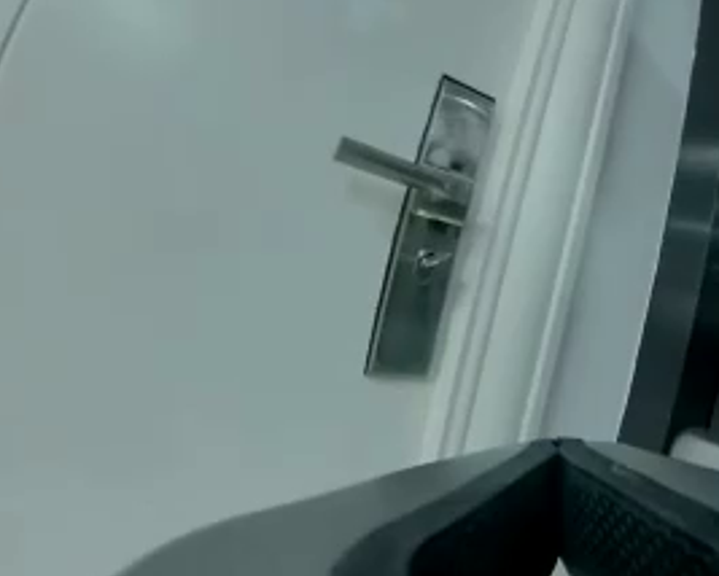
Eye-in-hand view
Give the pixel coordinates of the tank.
no tank in view
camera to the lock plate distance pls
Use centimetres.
42.5 cm
